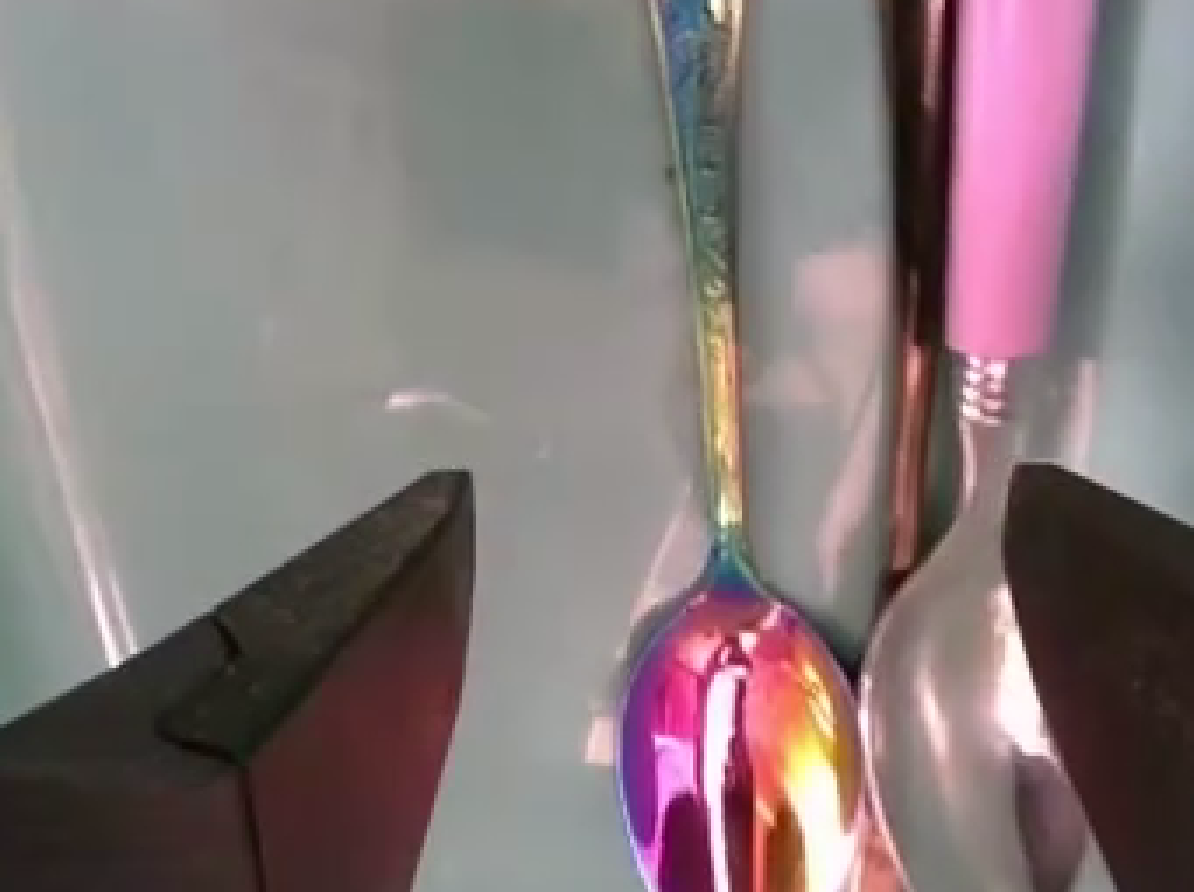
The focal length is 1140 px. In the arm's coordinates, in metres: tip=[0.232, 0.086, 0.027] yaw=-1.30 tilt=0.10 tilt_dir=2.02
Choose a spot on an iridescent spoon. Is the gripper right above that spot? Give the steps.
Iridescent spoon: pixel (719, 515)
Spot straight below the gripper: (750, 359)
Gap right in the image ~ -0.003 m
Gap up in the image ~ -0.023 m
Image right, in the arm's axes = (cos(yaw), sin(yaw)) = (cos(-1.30), sin(-1.30)) = (0.267, -0.964)
Image up, in the arm's axes = (-sin(yaw), cos(yaw)) = (0.964, 0.267)
Move = gap right * image right + gap up * image up = -0.003 * (0.267, -0.964) + (-0.023) * (0.964, 0.267) = (-0.023, -0.003) m
New position = tip + move = (0.232, 0.086) + (-0.023, -0.003) = (0.209, 0.083) m
Length of the move = sqrt((-0.023)**2 + (-0.003)**2) = 0.023 m
Lined up (within 0.02 m)? 0.023 >= 0.02, so no
